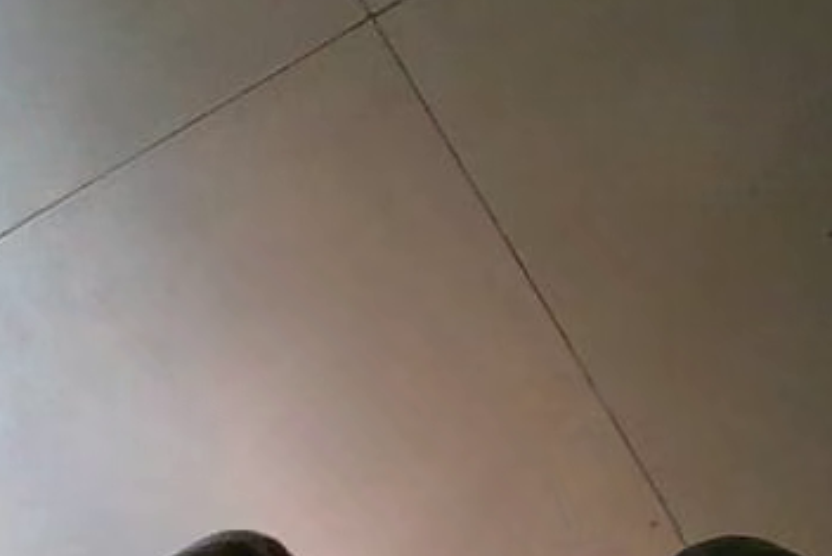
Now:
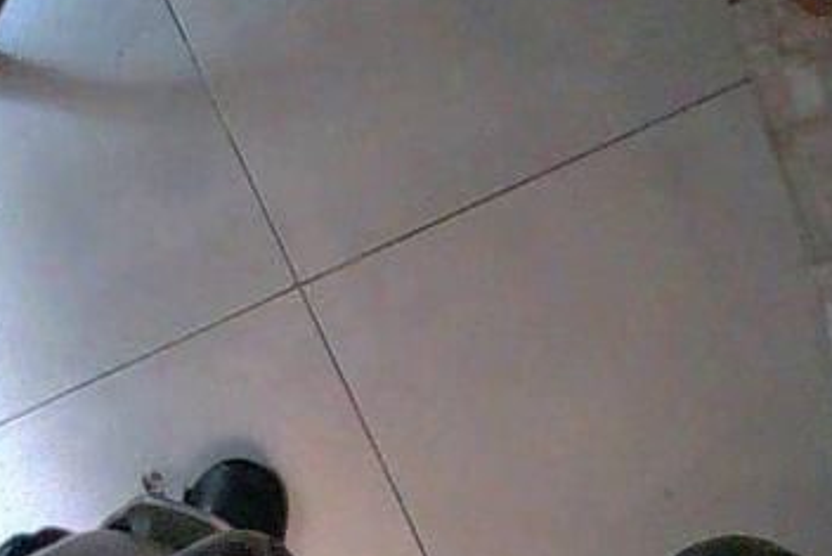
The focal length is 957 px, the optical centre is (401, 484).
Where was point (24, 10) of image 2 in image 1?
out of view
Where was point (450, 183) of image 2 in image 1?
out of view
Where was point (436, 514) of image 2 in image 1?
[532, 230]
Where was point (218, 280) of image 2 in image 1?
[292, 16]
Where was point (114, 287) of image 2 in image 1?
[192, 33]
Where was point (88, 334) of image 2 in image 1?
[171, 82]
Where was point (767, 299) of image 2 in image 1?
out of view
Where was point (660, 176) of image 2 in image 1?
out of view
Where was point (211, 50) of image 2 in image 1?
out of view
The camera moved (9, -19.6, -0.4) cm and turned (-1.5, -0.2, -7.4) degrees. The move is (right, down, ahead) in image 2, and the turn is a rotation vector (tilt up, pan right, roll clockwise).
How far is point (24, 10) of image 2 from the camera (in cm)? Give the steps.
Match in image 1: out of view, so can't triangulate
Estimated depth ≈ 58.3 cm
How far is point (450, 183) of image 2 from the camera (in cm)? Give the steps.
Match in image 1: out of view, so can't triangulate
Estimated depth ≈ 62.4 cm
